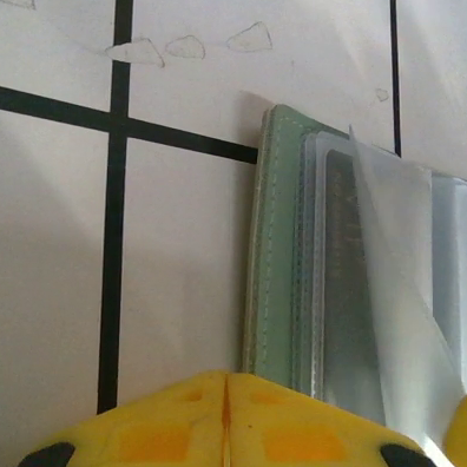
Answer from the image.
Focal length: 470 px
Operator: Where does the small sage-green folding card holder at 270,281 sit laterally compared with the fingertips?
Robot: Right 1 centimetre.
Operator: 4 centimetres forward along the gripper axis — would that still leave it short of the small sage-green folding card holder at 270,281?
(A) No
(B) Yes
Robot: A
